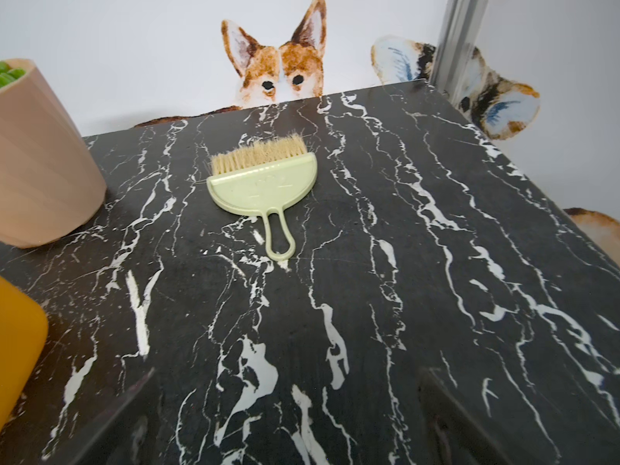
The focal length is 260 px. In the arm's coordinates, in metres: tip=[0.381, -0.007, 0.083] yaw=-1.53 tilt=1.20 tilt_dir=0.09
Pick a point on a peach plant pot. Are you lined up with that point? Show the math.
Peach plant pot: pixel (18, 181)
Spot straight below the gripper: (309, 420)
Gap right in the picture ~ -0.225 m
Gap up in the picture ~ 0.143 m
Picture right, in the arm's axes = (cos(yaw), sin(yaw)) = (cos(-1.53), sin(-1.53)) = (0.041, -0.999)
Picture up, in the arm's axes = (-sin(yaw), cos(yaw)) = (0.999, 0.041)
Move = gap right * picture right + gap up * picture up = -0.225 * (0.041, -0.999) + 0.143 * (0.999, 0.041) = (0.134, 0.231) m
New position = tip + move = (0.381, -0.007) + (0.134, 0.231) = (0.515, 0.224) m
Length of the move = sqrt(0.134**2 + 0.231**2) = 0.267 m
Lined up (within 0.02 m)? 0.267 >= 0.02, so no
